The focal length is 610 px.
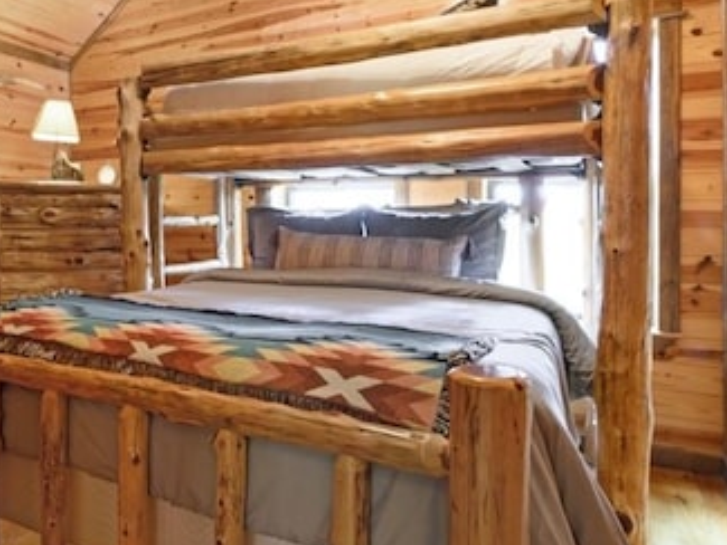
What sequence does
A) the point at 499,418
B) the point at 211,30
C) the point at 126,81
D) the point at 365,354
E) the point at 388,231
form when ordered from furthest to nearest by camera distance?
the point at 211,30, the point at 388,231, the point at 126,81, the point at 365,354, the point at 499,418

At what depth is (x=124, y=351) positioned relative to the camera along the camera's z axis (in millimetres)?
1289

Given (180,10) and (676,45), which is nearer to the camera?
(676,45)

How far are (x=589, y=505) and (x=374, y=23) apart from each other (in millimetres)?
2974

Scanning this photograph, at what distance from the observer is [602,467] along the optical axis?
1.92 meters

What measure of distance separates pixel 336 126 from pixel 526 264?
60.5 inches

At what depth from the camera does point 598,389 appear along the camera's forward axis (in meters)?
1.90

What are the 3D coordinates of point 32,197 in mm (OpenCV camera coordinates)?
(-1743, -389, 2904)

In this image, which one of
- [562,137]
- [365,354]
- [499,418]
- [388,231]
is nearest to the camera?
[499,418]

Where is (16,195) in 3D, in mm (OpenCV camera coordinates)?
(-1814, -398, 2869)

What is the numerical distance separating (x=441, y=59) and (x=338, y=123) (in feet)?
1.29

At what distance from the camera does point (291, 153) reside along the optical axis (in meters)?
2.14

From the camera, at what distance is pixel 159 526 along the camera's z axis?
4.35 feet

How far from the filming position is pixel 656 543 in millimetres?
2450

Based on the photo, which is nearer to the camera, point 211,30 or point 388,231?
point 388,231

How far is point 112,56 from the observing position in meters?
4.08

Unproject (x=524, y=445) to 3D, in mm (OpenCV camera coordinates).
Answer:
(222, 252, 998)

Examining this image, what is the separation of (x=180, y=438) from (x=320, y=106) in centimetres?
126

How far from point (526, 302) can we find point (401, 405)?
1.22 m

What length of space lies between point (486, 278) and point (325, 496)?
5.96 ft

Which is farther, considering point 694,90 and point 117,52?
point 117,52

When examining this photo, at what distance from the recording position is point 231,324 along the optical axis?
58.2 inches

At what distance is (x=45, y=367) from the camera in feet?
4.31
